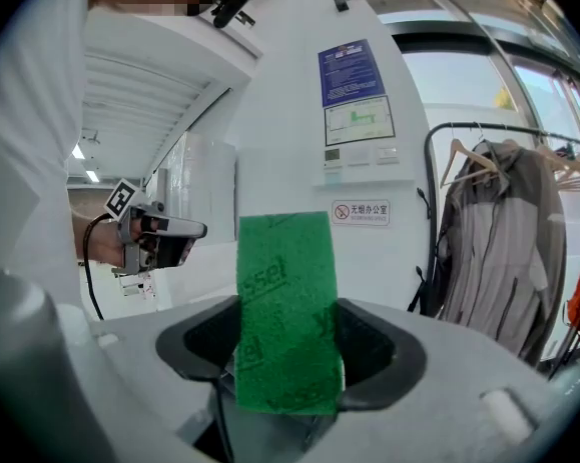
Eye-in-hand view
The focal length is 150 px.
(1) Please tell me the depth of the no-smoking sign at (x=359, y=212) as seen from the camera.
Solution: It's roughly 620 millimetres from the lens.
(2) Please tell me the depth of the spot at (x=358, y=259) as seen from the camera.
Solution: It's roughly 632 millimetres from the lens.
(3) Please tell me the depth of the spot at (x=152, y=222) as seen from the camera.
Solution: It's roughly 185 millimetres from the lens.
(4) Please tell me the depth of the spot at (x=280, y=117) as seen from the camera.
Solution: It's roughly 796 millimetres from the lens.
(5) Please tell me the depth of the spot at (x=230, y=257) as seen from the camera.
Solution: It's roughly 916 millimetres from the lens.
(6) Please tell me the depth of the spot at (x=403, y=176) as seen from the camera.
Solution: It's roughly 467 millimetres from the lens.
